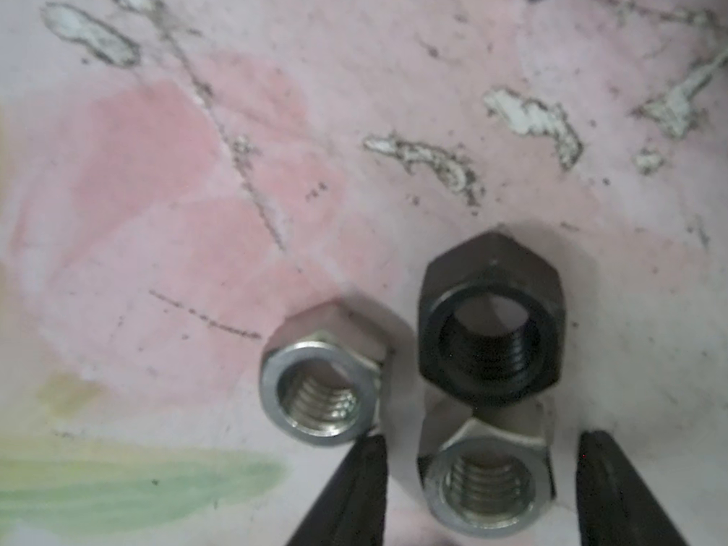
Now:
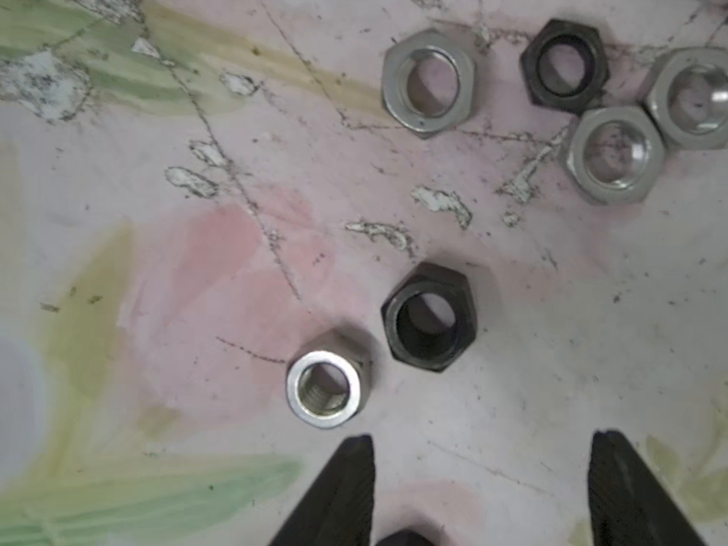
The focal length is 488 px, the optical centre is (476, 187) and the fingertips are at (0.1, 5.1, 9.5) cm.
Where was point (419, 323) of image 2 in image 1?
[472, 325]
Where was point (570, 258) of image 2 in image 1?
out of view
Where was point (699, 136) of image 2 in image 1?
out of view
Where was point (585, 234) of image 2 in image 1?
out of view
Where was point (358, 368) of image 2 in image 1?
[373, 366]
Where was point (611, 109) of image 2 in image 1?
out of view
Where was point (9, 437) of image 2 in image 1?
out of view
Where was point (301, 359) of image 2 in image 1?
[286, 347]
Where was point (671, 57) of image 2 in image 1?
out of view
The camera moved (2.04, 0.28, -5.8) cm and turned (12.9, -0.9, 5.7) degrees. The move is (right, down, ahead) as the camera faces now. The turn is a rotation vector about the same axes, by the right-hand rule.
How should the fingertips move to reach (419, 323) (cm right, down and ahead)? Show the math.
Same point in image 1: (472, 325)
Lens distortion: small
Without the rotation = (472, 325) rotated by (-12.9, 0.9, -5.7) degrees = (501, 453)
Parallax in y = 453 - 323 = 130 px
Pixels from centre = 453 - 187 = 266 px
Depth = (focal length * move down - pixels from centre * move ahead) / parallax = (488 * 0.28 - 266 * (-5.8)) / 130 = (136.64 - (-1542.8)) / 130 = 1679.44 / 130 = 12.9 cm
Right of the camera ~ -1.5 cm
Down from the camera ~ 3.4 cm
From the fingertips = (right, down, depth) - fingertips = (-1.5, 3.4, 12.9) - (0.1, 5.1, 9.5) = (-1.6, -1.7, 3.4) cm
If I closed now, would that point be between the fingertips? no
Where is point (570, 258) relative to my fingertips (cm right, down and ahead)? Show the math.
Same point in image 1: out of view, so can't triangulate
Depth by eye ~ 13.8 cm
Right of the camera = (x - centre x) * depth / focal length = (570 - 476) * 13.8 / 488 = 2.7 cm
Down from the camera = (y - centre y) * depth / focal length = (258 - 187) * 13.8 / 488 = 2.0 cm
From the fingertips = (right, down, depth) - fingertips = (2.7, 2.0, 13.8) - (0.1, 5.1, 9.5) = (2.6, -3.1, 4.3) cm
If I closed now, would that point be between the fingertips? no
